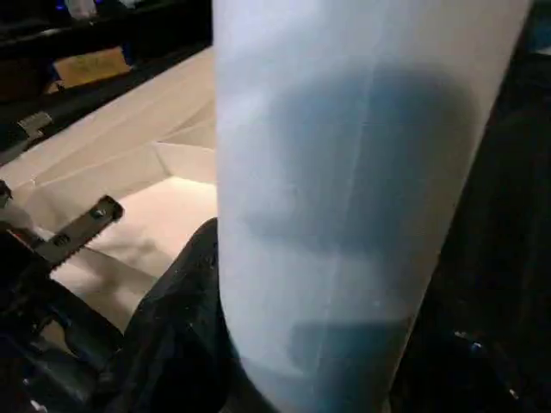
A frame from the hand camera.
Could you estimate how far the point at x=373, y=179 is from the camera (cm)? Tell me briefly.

4.8 centimetres or so.

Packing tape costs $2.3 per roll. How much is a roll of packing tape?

$2.3

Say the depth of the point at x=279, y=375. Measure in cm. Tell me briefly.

It's 6.7 centimetres away.

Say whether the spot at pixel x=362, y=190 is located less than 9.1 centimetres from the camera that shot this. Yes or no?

Yes.

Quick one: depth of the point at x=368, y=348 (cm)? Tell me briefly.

It's 6.3 centimetres away.

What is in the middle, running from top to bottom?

a whitish, tube-like object

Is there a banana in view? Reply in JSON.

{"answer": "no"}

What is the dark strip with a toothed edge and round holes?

a dark serrated strip, perhaps part of the gripper

